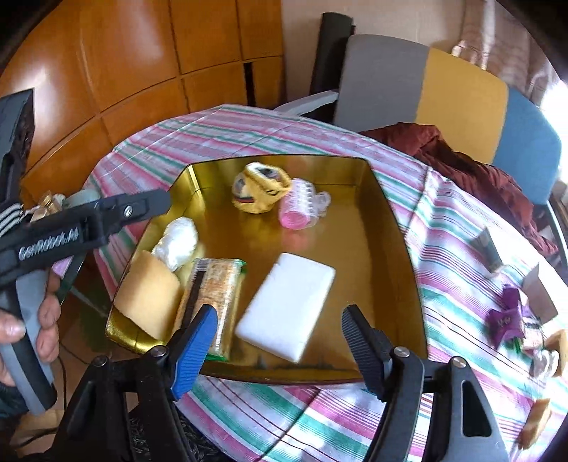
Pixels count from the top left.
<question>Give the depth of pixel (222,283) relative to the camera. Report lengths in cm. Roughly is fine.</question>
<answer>About 21 cm</answer>
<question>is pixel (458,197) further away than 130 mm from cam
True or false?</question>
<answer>True</answer>
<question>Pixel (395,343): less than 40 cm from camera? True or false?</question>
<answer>True</answer>
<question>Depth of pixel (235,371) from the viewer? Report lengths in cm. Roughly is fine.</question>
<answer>About 17 cm</answer>
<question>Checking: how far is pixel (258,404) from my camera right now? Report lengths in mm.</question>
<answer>About 155 mm</answer>
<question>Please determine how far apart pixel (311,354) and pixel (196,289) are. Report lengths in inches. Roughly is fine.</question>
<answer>About 5 in</answer>
